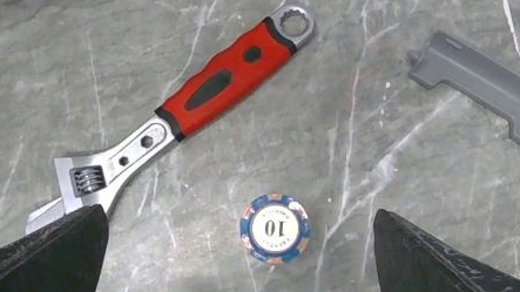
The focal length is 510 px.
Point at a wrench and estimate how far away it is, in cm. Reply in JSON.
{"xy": [95, 175], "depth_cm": 35.4}
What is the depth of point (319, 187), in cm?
36.0
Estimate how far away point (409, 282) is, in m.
0.11
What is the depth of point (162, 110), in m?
0.36
